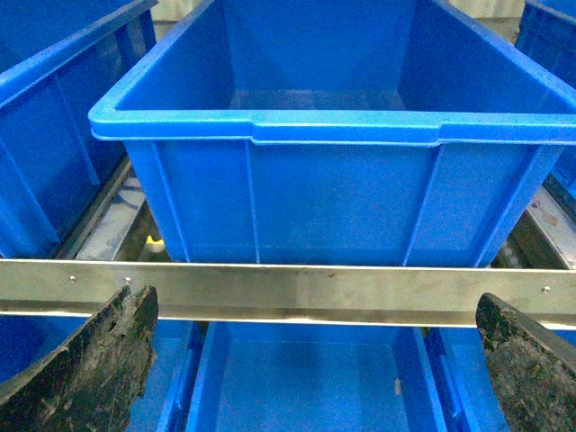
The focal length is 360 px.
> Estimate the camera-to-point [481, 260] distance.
roughly 13 inches
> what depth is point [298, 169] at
roughly 10 inches
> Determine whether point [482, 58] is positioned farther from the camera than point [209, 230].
yes
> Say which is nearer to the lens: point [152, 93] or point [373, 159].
point [373, 159]
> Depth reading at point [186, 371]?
roughly 25 inches
